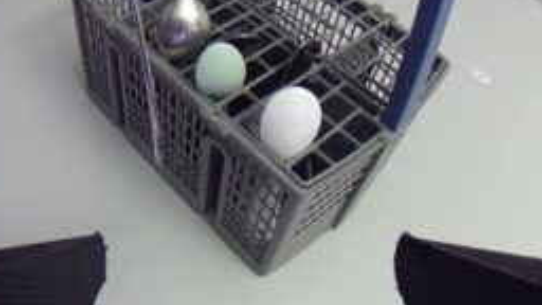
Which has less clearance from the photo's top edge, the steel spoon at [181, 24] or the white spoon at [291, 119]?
The steel spoon.
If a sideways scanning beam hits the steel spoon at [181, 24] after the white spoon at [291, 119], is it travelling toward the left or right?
Left.
